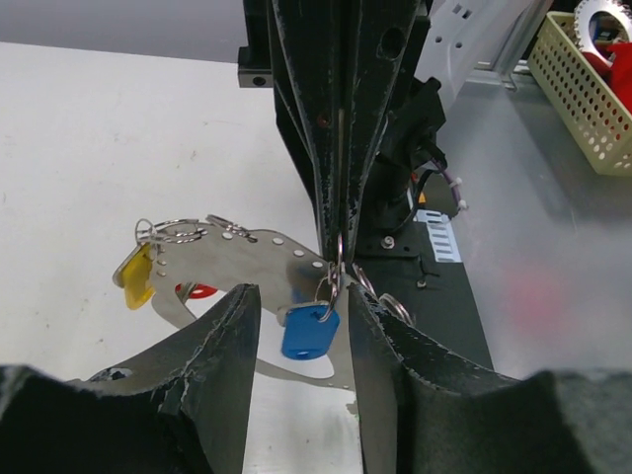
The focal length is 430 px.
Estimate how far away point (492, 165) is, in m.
0.55
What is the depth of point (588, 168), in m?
0.57
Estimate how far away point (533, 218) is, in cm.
50.3
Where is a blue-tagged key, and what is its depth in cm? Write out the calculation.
Pixel: (308, 331)
Edge pixels: (286, 328), (335, 334)
Span in the image = √((335 - 286)² + (334 - 328)²) = 49 px
Real span ≈ 2.1 cm
Distance = focal length × real span / span in the image = 430 × 2.1 / 49 = 18.4 cm
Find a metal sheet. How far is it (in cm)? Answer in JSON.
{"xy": [590, 256], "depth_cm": 48.0}
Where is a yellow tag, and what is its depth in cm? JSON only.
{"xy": [139, 290], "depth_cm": 18.4}
